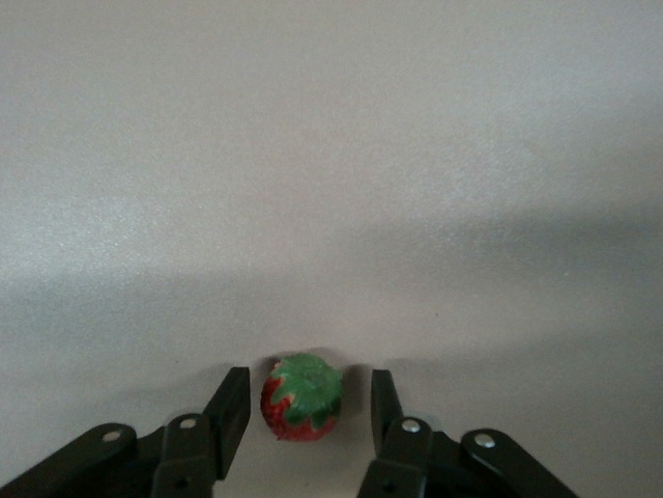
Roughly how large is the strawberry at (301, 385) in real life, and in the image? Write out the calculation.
Real size ≈ 3.0 cm
Edges: (298, 440), (304, 353)
Size in the image = √((304 - 298)² + (440 - 353)²) = 87 px
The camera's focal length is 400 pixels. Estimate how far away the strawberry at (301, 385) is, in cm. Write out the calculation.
Depth = focal length · real size / size in the image = 400 · 3.0 / 87 = 13.8 cm
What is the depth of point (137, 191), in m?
0.162
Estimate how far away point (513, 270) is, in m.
0.162
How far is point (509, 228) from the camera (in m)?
0.162
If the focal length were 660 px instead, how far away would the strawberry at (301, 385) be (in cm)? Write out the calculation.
Depth = focal length · real size / size in the image = 660 · 3.0 / 87 = 22.8 cm
